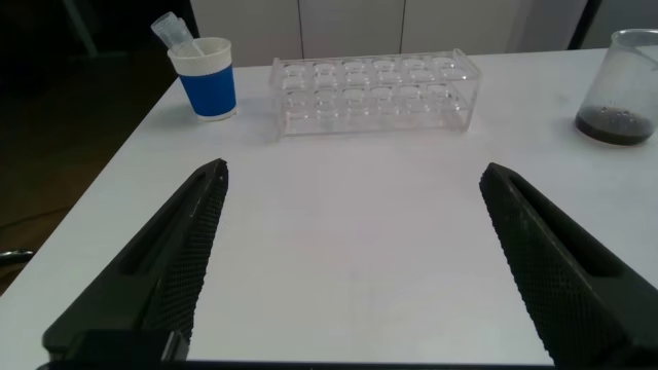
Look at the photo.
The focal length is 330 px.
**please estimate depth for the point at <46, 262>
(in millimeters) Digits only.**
288

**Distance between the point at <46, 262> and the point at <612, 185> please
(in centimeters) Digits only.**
53.2

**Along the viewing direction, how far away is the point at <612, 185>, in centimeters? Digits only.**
32.4

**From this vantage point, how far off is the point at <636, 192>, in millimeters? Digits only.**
315

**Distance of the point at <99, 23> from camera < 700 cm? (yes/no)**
yes

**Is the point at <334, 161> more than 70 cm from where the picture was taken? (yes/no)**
no

